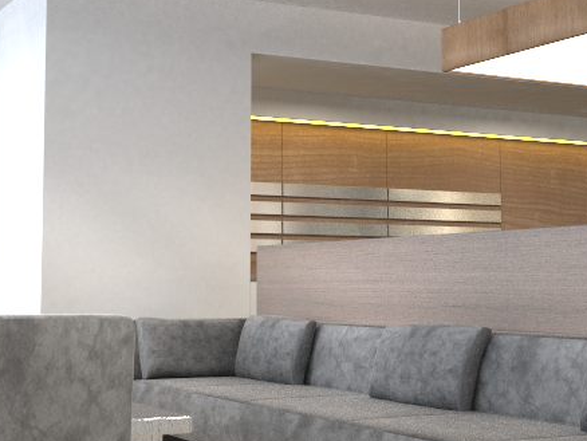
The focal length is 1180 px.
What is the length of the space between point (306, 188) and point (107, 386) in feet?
24.4

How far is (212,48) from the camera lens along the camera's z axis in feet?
22.7

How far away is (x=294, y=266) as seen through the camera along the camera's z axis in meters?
6.03

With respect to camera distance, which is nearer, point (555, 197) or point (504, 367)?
point (504, 367)

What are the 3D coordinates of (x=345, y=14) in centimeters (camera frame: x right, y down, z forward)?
(32, -129, 737)

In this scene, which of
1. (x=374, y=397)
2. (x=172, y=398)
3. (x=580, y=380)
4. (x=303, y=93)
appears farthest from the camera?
(x=303, y=93)

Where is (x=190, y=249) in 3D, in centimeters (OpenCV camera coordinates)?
(-59, 17, 679)

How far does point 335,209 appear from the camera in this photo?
874cm

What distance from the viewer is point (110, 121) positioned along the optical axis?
6601 mm

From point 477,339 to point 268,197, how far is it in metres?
4.31

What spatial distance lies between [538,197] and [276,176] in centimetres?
240

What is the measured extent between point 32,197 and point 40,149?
291 millimetres

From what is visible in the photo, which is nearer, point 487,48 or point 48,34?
point 487,48

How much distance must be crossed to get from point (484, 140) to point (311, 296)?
157 inches

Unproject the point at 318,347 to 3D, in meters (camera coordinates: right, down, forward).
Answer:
(0.11, 0.58, 5.42)

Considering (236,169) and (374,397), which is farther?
(236,169)

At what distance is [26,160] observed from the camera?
670 centimetres

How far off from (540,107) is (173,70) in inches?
140

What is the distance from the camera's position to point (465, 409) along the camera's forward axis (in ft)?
14.1

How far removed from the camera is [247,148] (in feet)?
23.0

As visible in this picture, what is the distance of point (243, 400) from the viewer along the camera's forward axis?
4.72 meters

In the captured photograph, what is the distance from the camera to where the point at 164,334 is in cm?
581

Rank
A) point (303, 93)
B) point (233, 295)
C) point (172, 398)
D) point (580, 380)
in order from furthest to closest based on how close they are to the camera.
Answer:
1. point (303, 93)
2. point (233, 295)
3. point (172, 398)
4. point (580, 380)
